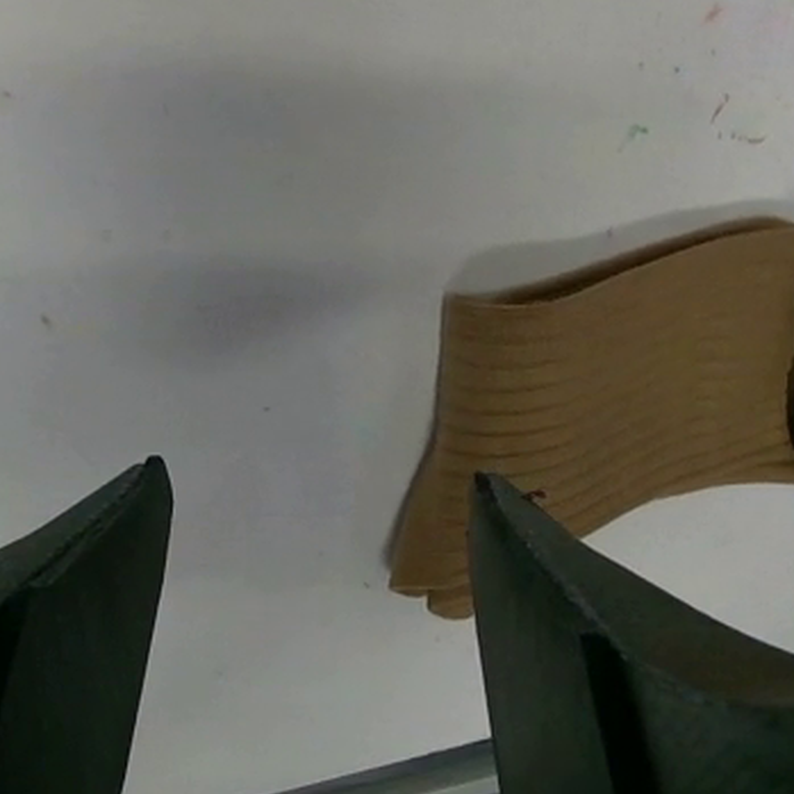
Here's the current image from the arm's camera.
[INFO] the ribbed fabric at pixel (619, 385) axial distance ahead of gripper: 9.2 cm
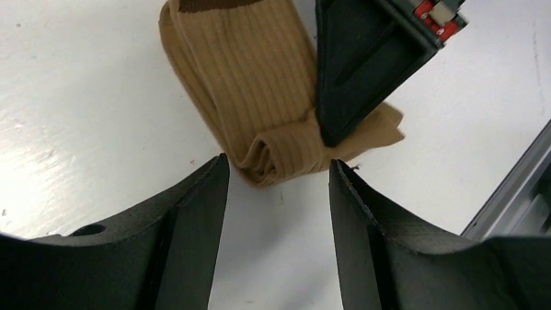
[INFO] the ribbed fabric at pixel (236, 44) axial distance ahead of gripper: 8.3 cm
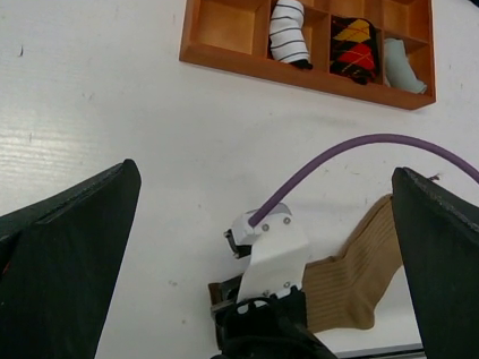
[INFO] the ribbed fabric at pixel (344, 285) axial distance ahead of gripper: 10.8 cm
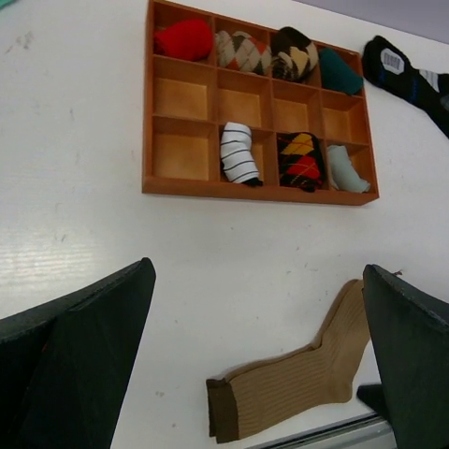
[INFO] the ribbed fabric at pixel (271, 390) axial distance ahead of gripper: 5.6 cm
